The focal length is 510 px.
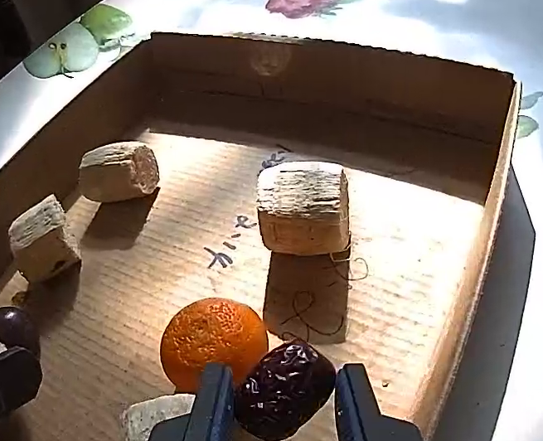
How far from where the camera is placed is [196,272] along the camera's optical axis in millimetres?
196

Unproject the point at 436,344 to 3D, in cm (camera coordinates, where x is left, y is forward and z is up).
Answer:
(-5.4, 15.7, -4.0)

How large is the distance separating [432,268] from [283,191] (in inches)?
2.37

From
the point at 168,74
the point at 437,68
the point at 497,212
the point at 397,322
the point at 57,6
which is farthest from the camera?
the point at 57,6

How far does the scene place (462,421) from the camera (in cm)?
14.0

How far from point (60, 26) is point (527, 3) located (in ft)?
6.15

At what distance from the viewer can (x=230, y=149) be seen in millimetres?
241

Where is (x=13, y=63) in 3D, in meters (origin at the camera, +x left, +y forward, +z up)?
(0.962, 1.668, 0.596)

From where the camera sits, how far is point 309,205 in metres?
0.17

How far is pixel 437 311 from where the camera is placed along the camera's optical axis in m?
0.17

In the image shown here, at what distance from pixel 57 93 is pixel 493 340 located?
0.30 meters

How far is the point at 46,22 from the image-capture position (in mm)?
1691

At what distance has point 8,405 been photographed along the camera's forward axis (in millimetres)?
140

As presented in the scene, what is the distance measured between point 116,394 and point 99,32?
281 millimetres

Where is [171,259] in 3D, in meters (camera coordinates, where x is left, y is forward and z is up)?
(0.041, 0.203, -0.015)

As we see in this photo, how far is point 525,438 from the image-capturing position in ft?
0.43

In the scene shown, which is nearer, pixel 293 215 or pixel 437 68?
pixel 293 215

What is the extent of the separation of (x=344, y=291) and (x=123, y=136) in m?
0.16

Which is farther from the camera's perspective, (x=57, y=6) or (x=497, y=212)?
(x=57, y=6)

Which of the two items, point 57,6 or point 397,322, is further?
point 57,6

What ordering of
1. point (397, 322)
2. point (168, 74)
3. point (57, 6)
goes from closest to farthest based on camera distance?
1. point (397, 322)
2. point (168, 74)
3. point (57, 6)

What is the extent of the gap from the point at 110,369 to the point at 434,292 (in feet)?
0.39

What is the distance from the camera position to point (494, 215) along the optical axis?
0.14m
